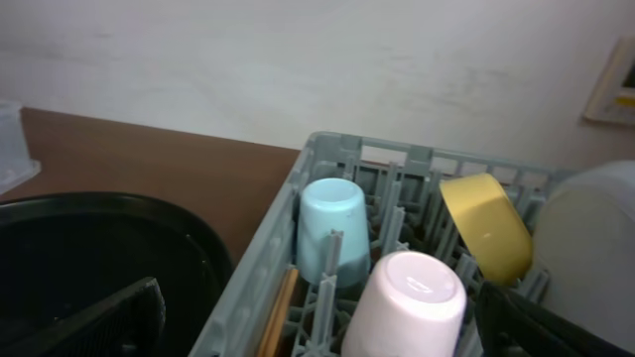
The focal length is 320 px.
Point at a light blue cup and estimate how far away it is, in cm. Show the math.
Position in the image: (331, 202)
Opposite edges: (298, 233), (367, 233)
Apparent size = 367 - 298 = 69 px
Physical size ≈ 6.4 cm
Distance from the camera = focal length · physical size / apparent size = 320 · 6.4 / 69 = 29.7 cm
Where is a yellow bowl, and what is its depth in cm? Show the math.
Position in the image: (490, 226)
Opposite edges: (464, 177), (517, 277)
Apparent size = √((517 - 464)² + (277 - 177)²) = 113 px
Physical size ≈ 9.8 cm
Distance from the camera = focal length · physical size / apparent size = 320 · 9.8 / 113 = 27.8 cm
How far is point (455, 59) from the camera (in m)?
0.521
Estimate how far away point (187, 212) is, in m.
0.381
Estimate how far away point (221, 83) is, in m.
0.610
